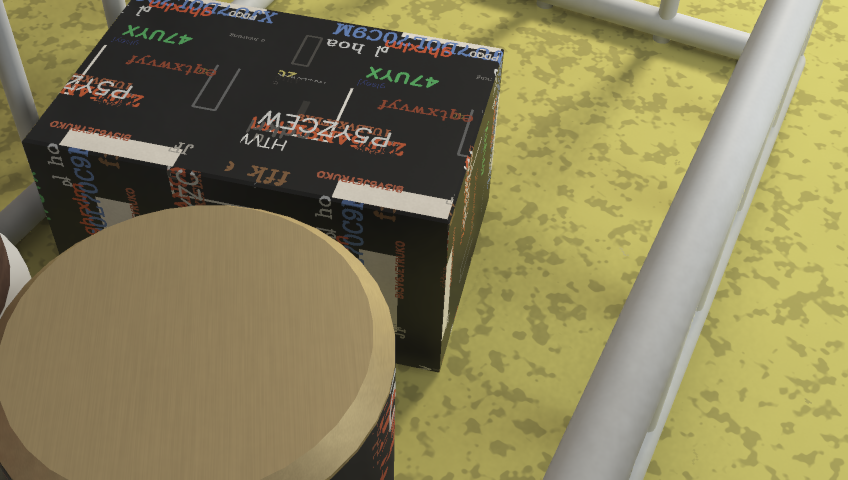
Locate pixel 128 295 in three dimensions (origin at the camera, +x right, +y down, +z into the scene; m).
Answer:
(-0.055, 0.010, 0.192)

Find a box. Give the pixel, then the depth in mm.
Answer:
(285,141), 288 mm

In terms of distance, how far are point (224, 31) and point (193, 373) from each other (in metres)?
0.168

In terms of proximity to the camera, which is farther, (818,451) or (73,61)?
(73,61)

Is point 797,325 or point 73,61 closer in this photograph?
point 797,325

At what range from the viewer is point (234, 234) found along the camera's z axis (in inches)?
8.01

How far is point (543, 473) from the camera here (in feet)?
0.966

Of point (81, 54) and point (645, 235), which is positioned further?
point (81, 54)

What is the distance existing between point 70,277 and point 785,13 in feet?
0.521

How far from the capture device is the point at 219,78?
306 millimetres

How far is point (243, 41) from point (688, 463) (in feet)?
0.597

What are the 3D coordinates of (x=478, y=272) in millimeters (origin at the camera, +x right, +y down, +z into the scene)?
(18, 11, 346)

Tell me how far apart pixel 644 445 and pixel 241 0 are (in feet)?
0.816

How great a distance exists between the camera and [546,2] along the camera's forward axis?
1.469 ft

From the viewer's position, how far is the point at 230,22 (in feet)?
1.066

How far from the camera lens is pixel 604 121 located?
401mm

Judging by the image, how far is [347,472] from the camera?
17.7 cm

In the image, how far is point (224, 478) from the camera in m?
0.167
